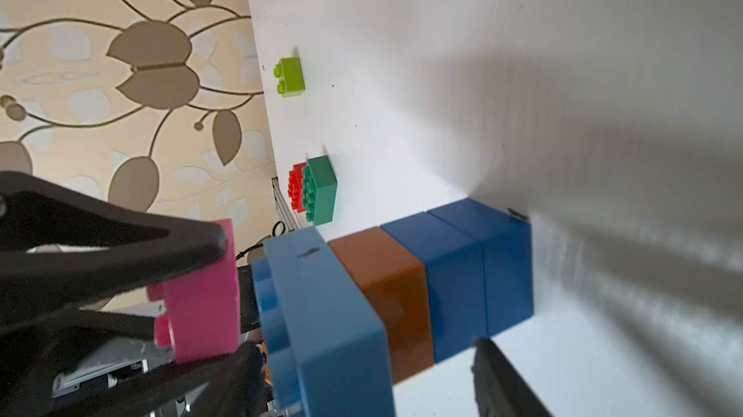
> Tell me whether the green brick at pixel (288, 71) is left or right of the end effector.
left
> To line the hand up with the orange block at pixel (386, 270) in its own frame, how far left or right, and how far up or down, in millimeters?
7 mm to the right, 25 mm up
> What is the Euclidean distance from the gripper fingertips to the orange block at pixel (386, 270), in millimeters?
roughly 27 mm
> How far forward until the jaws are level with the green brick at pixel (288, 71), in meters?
roughly 0.272 m
